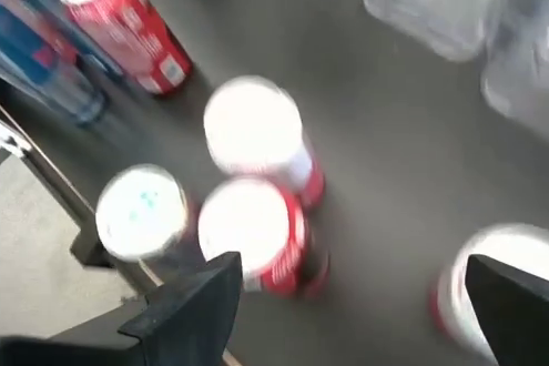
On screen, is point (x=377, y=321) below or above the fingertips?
In the image, point (x=377, y=321) is below the fingertips.
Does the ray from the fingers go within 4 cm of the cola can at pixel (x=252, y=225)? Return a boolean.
false
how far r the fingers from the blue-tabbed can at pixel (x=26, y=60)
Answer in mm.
That's about 389 mm.
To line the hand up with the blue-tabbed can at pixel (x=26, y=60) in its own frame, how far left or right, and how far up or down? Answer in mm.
Shift 284 mm to the left and 64 mm up.
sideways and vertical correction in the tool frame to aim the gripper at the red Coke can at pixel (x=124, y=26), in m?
The sideways and vertical offset from the gripper's axis to the red Coke can at pixel (x=124, y=26) is 0.185 m to the left and 0.092 m up.
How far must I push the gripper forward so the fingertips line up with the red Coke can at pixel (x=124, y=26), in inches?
Roughly 10.0 in.
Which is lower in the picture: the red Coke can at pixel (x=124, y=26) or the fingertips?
The fingertips are lower in the picture.
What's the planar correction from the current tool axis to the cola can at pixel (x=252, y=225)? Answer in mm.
To line the gripper up with the cola can at pixel (x=252, y=225) in its own frame, it should move 51 mm to the left and 31 mm down.
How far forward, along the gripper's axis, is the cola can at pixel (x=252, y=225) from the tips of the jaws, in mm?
Approx. 98 mm.
